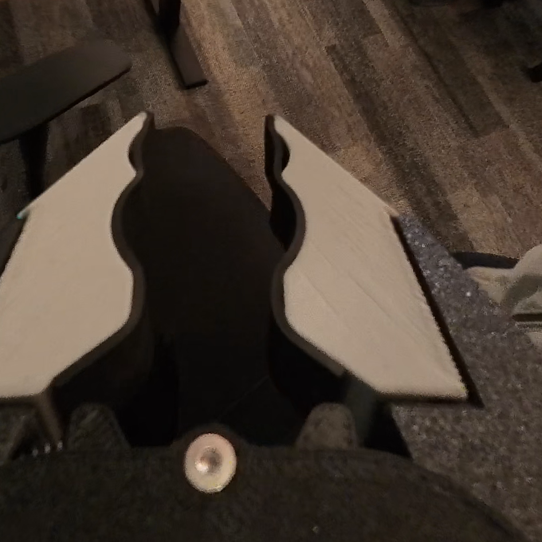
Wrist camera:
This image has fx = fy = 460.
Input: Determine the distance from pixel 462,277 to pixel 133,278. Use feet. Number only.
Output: 0.2
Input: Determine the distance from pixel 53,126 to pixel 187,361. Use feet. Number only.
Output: 3.3
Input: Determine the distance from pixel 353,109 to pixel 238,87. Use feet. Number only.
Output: 1.3
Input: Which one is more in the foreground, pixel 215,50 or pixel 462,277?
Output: pixel 462,277
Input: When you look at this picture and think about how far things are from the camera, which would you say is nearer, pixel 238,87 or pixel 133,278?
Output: pixel 133,278
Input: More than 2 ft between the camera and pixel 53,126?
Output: Yes.
